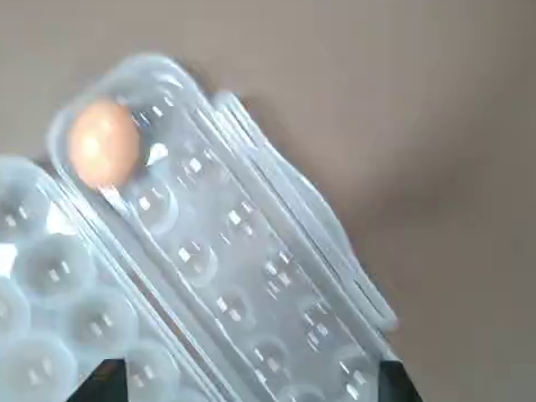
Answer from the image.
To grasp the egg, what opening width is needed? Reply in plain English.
roughly 1.8 in
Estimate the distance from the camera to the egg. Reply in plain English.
The camera is 10.8 in from the egg.
